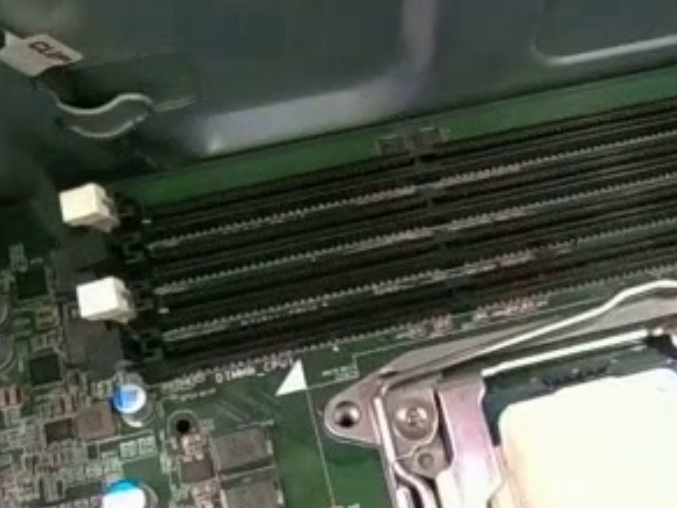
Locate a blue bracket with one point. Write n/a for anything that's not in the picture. n/a
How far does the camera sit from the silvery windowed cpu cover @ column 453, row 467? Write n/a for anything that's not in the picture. It's roughly 174 mm from the lens.
